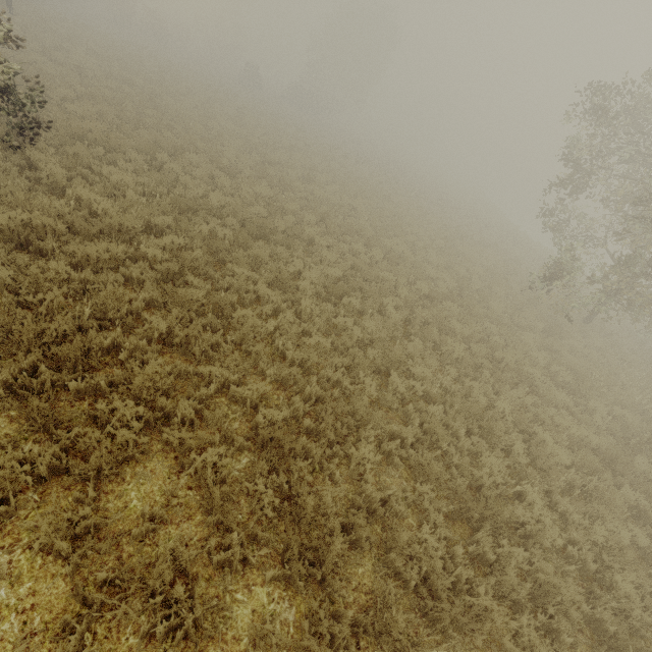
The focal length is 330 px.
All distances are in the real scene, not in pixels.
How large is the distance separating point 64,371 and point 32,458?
3.76ft

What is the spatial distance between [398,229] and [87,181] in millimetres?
12418

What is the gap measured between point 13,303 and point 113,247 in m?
1.95

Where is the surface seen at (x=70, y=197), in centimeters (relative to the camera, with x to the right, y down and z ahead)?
(-592, -299, 756)

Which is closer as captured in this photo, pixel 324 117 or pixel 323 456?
pixel 323 456

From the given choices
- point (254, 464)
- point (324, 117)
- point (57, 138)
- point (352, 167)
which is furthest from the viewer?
point (324, 117)

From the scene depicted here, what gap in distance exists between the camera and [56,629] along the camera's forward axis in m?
2.93

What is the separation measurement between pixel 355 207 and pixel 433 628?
16.0 meters

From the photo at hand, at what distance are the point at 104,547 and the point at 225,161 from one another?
44.6 feet

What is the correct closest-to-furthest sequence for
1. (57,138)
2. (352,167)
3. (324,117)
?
(57,138)
(352,167)
(324,117)

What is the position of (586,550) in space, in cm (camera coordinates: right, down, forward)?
(440, 380, 551)

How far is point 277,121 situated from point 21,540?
30383 millimetres

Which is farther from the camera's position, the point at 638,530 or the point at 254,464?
the point at 638,530

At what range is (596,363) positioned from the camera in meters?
12.7

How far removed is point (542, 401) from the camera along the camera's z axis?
29.6 feet

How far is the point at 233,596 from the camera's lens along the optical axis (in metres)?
3.57

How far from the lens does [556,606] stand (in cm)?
436

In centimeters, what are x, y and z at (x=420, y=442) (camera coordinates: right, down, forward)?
(178, 220, 614)

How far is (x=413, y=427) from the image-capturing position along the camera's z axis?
19.9ft

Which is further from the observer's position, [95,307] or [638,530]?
[638,530]

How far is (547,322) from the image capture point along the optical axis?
1465cm

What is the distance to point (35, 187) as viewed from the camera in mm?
7668
